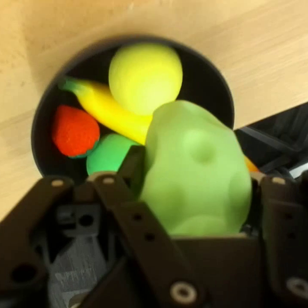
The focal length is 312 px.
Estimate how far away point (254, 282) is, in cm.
8.3
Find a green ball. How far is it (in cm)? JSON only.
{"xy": [112, 154], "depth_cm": 29.7}
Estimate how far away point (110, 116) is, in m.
0.290
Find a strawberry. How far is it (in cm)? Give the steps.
Location: (75, 130)
Endpoints: (68, 156), (81, 109)
Span in the image = √((81 - 68)² + (156 - 109)²) = 49 px
Real span ≈ 4.9 cm
Depth = focal length × real span / span in the image = 312 × 4.9 / 49 = 31.2 cm
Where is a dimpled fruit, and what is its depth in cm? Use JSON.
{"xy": [197, 171], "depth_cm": 13.4}
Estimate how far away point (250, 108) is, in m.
0.342
